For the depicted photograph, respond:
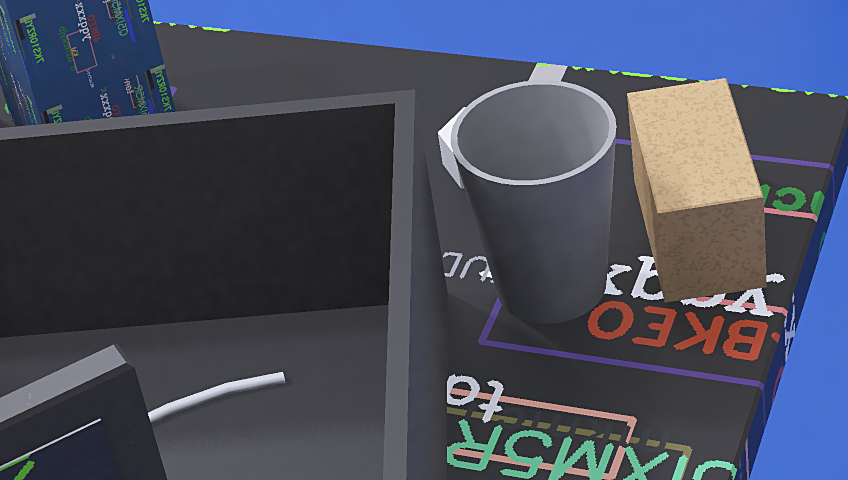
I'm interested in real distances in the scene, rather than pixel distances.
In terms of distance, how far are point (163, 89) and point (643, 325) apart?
272mm

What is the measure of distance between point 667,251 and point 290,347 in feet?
0.583

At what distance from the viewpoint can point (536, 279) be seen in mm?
1018

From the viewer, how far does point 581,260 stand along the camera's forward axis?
101.4 cm

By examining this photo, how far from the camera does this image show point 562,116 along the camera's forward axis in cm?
102.9

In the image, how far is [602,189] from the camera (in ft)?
3.264

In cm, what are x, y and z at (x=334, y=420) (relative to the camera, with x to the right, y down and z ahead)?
(-4.0, 8.0, 100.6)

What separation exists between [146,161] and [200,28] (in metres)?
0.260

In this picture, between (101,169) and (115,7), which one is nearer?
(101,169)

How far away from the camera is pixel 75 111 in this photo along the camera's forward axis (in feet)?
3.640

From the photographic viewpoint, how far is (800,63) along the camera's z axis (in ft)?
8.234

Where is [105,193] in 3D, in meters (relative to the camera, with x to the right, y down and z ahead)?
(-0.142, -0.021, 1.016)

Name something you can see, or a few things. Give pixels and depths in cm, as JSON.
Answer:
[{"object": "box", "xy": [697, 190], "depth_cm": 101.1}]

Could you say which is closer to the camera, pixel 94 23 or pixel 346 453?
pixel 346 453

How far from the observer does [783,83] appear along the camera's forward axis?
97.92 inches

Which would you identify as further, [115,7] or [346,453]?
[115,7]

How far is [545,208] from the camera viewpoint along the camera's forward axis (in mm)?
982

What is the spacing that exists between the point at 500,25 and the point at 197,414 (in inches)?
65.22
